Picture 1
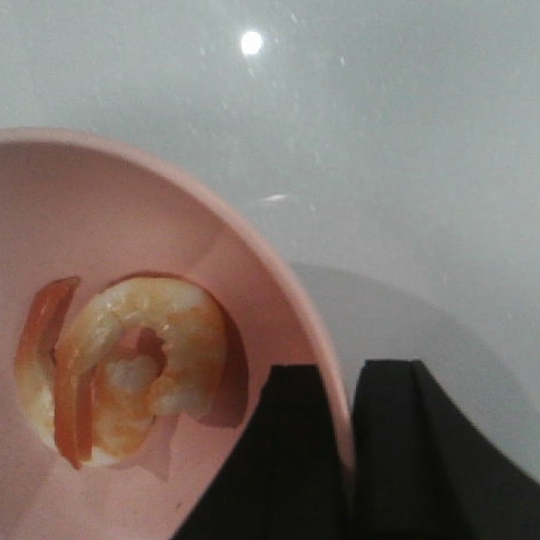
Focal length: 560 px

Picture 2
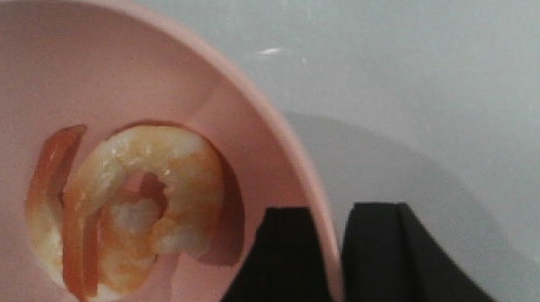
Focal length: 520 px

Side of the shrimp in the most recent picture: left.
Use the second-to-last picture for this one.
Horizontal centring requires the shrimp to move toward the right.
